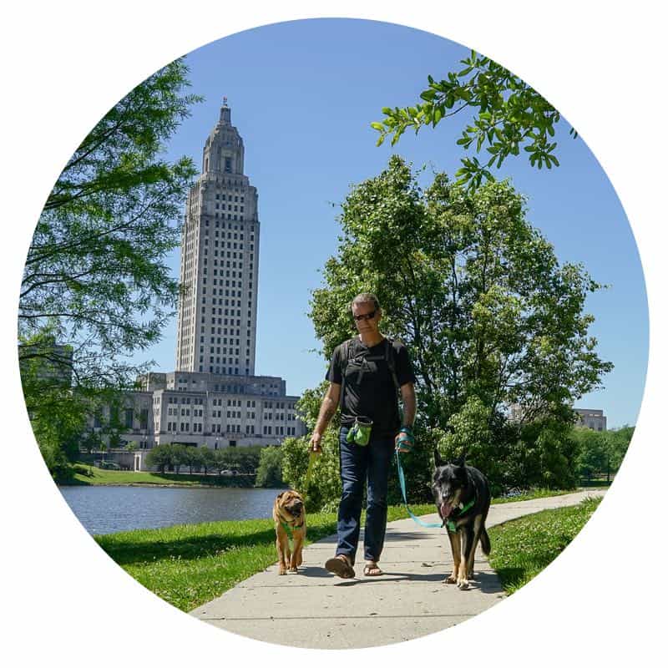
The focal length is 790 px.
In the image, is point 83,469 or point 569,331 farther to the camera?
point 569,331

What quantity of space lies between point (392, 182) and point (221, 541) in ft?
34.1

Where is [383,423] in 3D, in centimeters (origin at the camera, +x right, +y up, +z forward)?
(37, -67, 587)

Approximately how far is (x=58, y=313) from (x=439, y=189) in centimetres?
1090

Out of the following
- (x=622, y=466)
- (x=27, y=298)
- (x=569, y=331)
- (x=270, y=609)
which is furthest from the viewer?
(x=569, y=331)

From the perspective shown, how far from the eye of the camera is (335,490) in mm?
17578

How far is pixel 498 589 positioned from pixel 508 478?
13.1m

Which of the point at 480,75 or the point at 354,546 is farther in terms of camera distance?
the point at 480,75

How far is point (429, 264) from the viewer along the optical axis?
58.3 feet

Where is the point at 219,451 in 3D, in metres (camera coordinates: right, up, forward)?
(-1.90, -1.94, 13.09)

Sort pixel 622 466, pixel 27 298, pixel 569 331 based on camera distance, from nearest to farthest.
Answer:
pixel 622 466 → pixel 27 298 → pixel 569 331

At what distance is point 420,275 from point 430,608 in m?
12.9

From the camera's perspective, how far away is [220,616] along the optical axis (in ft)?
16.8

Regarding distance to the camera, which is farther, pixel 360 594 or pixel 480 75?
pixel 480 75

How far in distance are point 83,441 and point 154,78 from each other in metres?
5.28

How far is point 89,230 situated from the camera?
1057 cm

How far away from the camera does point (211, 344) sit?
36.8 feet

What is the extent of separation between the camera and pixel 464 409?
16.5m

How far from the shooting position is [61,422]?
10.9 meters

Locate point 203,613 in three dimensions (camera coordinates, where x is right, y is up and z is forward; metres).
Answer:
(-0.86, -1.83, 5.19)

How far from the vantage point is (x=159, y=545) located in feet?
33.3

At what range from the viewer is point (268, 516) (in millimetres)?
12523

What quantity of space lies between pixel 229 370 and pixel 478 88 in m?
5.91
